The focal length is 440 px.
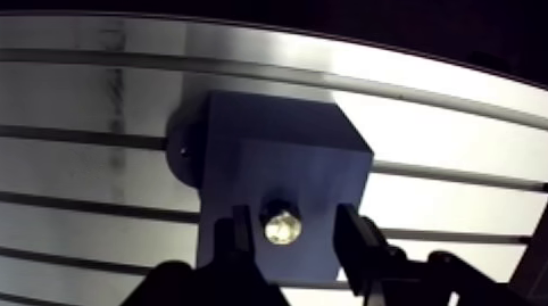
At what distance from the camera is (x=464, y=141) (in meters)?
0.276

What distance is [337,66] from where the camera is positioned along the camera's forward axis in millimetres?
247

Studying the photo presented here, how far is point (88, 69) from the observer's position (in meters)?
0.230

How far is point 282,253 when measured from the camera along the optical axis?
0.203 meters

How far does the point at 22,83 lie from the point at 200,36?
4.38 inches

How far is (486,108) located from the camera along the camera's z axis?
27.5cm

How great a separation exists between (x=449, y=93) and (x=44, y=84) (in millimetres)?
248

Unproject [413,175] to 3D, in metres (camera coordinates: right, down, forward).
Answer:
(0.095, 0.014, 0.285)

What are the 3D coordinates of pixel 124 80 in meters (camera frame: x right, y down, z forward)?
(-0.084, -0.042, 0.235)

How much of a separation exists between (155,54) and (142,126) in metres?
0.044

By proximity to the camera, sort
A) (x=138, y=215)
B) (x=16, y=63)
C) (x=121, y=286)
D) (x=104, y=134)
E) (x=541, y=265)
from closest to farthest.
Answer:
1. (x=16, y=63)
2. (x=104, y=134)
3. (x=138, y=215)
4. (x=121, y=286)
5. (x=541, y=265)

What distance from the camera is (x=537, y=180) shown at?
298mm

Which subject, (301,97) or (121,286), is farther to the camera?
(121,286)

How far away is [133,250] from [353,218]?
0.180 metres

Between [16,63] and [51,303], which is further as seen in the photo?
[51,303]

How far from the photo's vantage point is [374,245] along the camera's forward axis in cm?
14.5

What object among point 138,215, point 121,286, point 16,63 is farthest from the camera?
point 121,286

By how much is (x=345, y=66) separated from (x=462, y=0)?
99.6cm

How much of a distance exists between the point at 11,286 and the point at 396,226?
11.72 inches

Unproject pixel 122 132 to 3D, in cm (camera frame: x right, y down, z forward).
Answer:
(-8.9, -1.3, 24.8)

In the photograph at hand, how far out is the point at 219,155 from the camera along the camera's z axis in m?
0.182

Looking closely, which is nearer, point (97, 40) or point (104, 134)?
point (97, 40)

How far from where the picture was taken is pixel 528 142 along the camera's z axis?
0.283 meters
